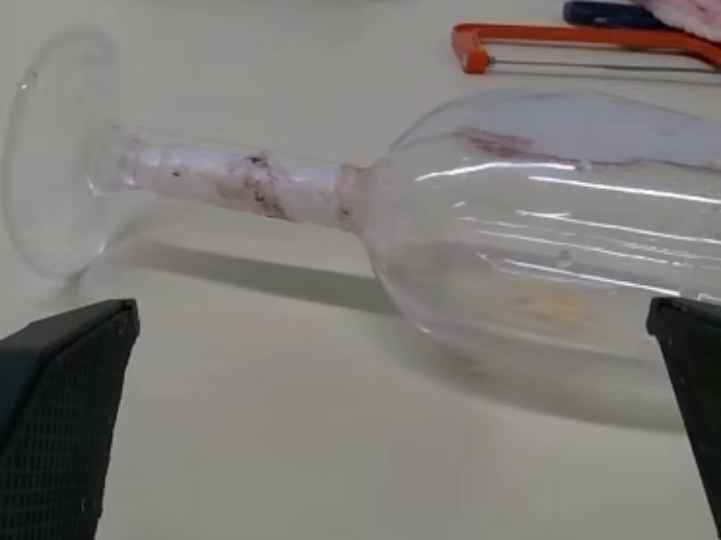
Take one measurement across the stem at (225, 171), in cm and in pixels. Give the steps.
Actual size: about 1.7 cm
Endpoints: (220, 206), (229, 146)
Size in pixels = sqrt((229 - 220)^2 + (206 - 146)^2) = 61 px
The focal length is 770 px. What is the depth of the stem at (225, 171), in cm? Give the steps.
Depth = focal length * actual size / size in pixels = 770 * 1.7 / 61 = 21.5 cm
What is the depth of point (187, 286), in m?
0.23
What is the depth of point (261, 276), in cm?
23.2
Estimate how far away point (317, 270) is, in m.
0.24
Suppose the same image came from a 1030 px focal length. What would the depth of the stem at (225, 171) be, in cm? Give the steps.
Depth = focal length * actual size / size in pixels = 1030 * 1.7 / 61 = 28.7 cm
